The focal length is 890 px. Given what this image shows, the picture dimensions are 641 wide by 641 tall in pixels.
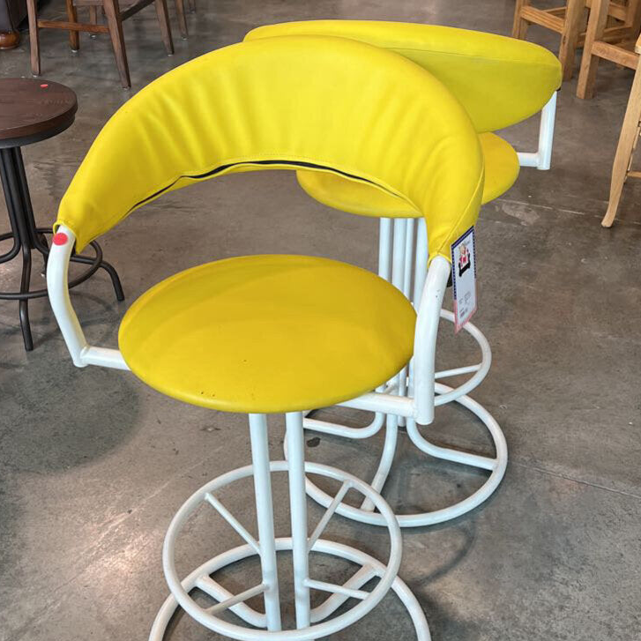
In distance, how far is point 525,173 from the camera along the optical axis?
368 centimetres

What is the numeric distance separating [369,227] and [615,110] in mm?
1620

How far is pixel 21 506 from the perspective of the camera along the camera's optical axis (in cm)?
209

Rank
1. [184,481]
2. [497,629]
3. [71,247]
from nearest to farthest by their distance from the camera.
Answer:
[71,247]
[497,629]
[184,481]

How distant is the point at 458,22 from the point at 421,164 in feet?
14.0

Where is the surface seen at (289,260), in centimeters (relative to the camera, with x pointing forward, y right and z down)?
(157, -5, -10)

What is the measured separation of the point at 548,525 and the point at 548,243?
1396mm

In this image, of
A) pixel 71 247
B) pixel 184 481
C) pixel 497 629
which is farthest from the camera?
pixel 184 481

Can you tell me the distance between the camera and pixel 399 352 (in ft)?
4.29

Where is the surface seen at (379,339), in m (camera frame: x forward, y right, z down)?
(1.32, 0.09, 0.03)

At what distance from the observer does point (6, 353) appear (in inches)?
104

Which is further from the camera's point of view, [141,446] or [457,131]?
[141,446]

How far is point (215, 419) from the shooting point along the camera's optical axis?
2359mm

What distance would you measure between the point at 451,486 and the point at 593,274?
3.80ft

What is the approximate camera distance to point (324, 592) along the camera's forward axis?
188cm

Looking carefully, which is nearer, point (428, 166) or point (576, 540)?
point (428, 166)

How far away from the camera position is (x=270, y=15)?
5.59 meters

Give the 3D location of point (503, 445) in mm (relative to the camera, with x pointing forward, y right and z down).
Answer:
(2196, 454, 310)

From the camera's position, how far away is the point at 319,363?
1252mm

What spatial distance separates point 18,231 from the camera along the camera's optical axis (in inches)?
107

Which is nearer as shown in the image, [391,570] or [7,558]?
[391,570]

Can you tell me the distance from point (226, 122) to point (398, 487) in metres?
1.02

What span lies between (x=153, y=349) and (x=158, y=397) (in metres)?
1.17
